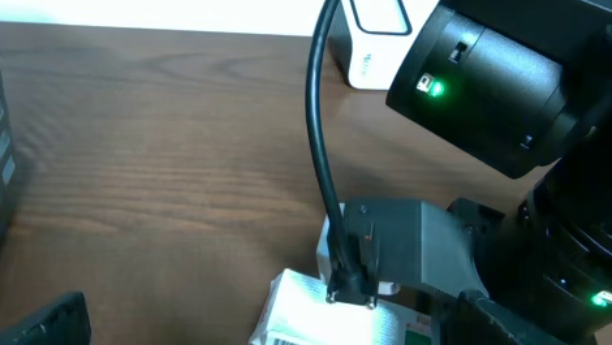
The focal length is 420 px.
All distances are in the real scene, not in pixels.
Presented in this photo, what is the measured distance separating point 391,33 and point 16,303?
44.8cm

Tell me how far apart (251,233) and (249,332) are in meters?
0.082

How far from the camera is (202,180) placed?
366 mm

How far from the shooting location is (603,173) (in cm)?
15.6

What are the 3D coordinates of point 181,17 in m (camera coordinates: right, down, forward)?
(-0.169, -0.211, 0.557)

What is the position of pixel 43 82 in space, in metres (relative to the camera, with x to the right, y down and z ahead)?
(-0.281, -0.096, 0.426)

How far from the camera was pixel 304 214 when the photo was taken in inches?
14.11

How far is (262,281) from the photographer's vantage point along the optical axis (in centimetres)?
30.4

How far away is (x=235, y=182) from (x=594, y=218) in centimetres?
26.8

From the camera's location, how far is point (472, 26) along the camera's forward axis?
5.96 inches

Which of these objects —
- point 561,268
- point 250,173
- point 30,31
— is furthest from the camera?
point 30,31

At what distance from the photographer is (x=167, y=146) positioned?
15.28 inches

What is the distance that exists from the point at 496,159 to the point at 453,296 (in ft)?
0.211

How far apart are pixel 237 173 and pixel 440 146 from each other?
0.739 ft

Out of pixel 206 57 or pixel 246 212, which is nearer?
pixel 246 212

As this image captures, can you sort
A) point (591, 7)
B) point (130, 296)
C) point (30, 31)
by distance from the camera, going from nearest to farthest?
point (591, 7) → point (130, 296) → point (30, 31)

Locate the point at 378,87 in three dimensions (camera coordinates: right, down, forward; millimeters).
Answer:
(87, -104, 525)

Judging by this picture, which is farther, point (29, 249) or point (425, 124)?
point (29, 249)

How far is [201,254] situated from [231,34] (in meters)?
0.367

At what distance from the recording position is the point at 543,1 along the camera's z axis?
0.140m

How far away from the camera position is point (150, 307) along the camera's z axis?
273mm

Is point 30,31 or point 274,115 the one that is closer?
point 274,115

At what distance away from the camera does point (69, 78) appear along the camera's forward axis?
438 mm
